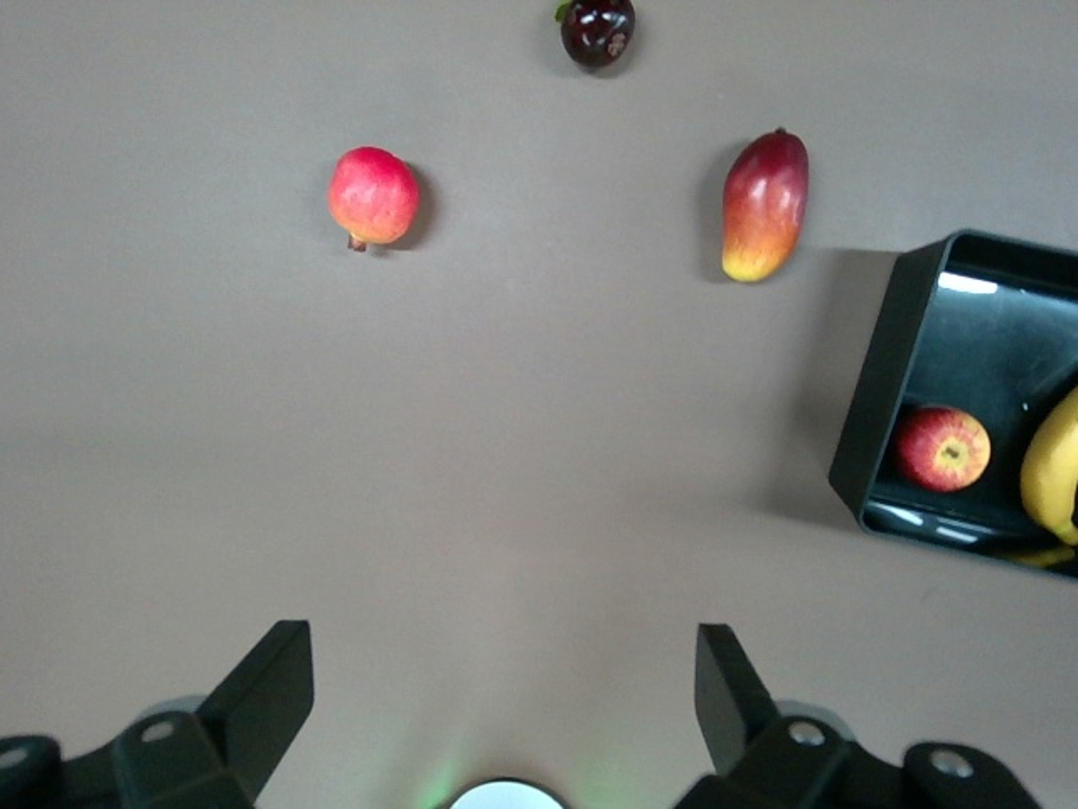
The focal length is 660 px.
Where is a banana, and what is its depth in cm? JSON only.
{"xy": [1050, 464], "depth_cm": 56.1}
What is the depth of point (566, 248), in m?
0.595
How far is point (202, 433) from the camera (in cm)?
66.0
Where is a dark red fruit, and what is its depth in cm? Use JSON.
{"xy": [597, 26], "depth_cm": 51.7}
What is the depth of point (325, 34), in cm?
58.0
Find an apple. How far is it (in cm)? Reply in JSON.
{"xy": [940, 445], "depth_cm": 54.0}
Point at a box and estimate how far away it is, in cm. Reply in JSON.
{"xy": [974, 336], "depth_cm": 58.2}
